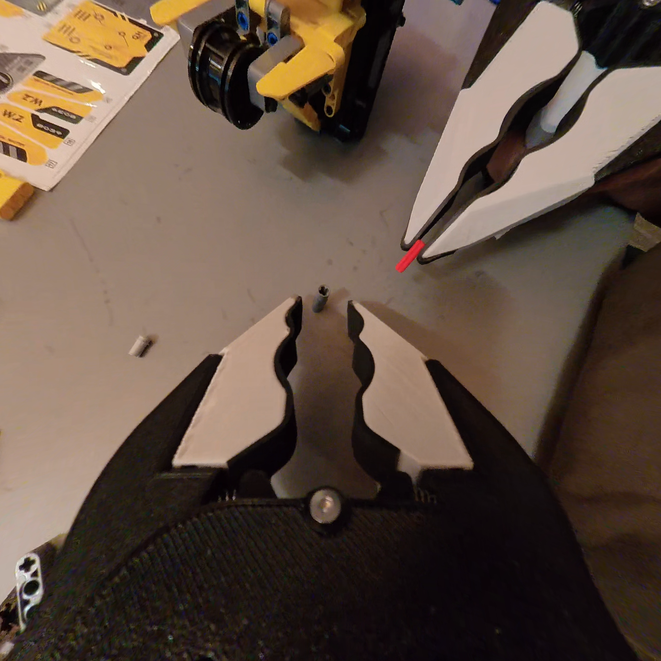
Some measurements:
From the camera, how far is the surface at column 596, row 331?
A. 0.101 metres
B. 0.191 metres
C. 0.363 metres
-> B. 0.191 metres
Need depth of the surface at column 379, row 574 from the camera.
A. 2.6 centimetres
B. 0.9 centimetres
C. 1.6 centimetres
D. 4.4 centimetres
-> D. 4.4 centimetres
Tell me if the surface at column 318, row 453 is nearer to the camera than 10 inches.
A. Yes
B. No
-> A. Yes
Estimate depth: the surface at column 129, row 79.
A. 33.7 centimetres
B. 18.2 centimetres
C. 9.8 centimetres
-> B. 18.2 centimetres
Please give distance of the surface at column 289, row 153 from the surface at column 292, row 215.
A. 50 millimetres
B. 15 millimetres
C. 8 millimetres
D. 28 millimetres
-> A. 50 millimetres
